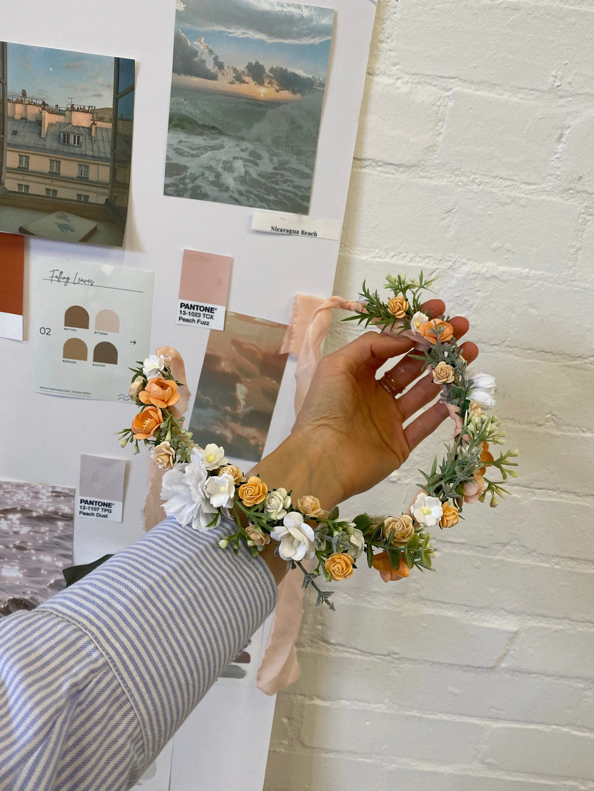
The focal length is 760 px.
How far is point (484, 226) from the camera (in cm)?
59.5
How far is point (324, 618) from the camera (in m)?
0.699
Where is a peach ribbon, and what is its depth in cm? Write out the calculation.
Position in the image: (291, 584)
Edges: (272, 692), (339, 297)
Apparent size = √((339 - 272)² + (692 - 297)²) = 401 px
Actual size ≈ 34.1 cm
Depth = focal length · actual size / apparent size = 760 · 34.1 / 401 = 64.6 cm
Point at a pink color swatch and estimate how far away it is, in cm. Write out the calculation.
Position in the image: (205, 277)
Edges: (190, 250), (220, 304)
Apparent size = √((220 - 190)² + (304 - 250)²) = 62 px
Actual size ≈ 4.9 cm
Depth = focal length · actual size / apparent size = 760 · 4.9 / 62 = 60.1 cm
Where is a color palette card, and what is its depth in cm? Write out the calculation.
Position in the image: (88, 327)
Edges: (83, 396), (94, 263)
Apparent size = √((94 - 83)² + (396 - 263)²) = 133 px
Actual size ≈ 10.8 cm
Depth = focal length · actual size / apparent size = 760 · 10.8 / 133 = 61.7 cm
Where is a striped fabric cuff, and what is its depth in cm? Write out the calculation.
Position in the image: (171, 618)
Edges: (121, 685), (233, 526)
Apparent size = √((233 - 121)² + (685 - 526)²) = 194 px
Actual size ≈ 11.5 cm
Depth = focal length · actual size / apparent size = 760 · 11.5 / 194 = 45.1 cm
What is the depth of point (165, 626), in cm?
44.2
